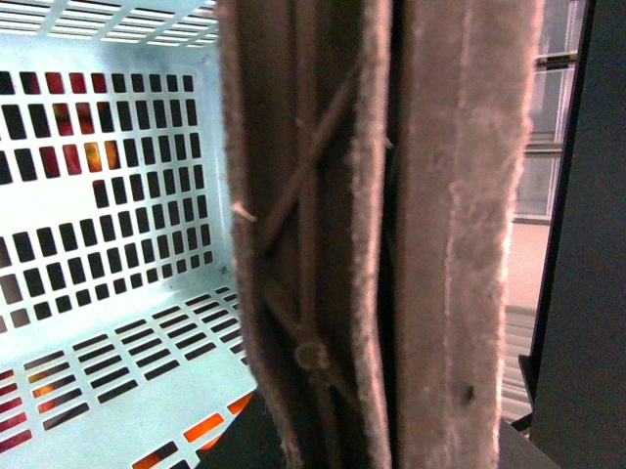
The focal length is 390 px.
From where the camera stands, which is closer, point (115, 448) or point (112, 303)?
point (115, 448)

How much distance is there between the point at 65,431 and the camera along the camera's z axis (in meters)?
0.236

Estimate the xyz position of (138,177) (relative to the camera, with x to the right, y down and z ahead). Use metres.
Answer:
(-0.141, -0.051, 0.314)

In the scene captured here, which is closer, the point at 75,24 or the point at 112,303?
the point at 75,24

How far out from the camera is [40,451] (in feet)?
0.740

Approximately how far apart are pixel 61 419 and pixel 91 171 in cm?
17.2

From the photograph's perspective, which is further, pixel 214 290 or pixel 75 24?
pixel 214 290

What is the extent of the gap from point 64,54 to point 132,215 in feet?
0.400

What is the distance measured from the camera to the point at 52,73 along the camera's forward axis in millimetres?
256

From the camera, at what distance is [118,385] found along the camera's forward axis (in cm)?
26.6

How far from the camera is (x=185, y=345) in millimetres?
302

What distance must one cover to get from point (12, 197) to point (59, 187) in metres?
0.029

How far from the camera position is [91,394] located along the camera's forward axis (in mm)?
259

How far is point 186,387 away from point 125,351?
2.58 inches

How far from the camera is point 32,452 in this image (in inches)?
8.86

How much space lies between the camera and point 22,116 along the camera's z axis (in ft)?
0.838

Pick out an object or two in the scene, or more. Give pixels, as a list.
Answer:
- handles (391, 244)

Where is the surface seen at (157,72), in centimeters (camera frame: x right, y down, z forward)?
(-11.8, -12.7, 29.5)
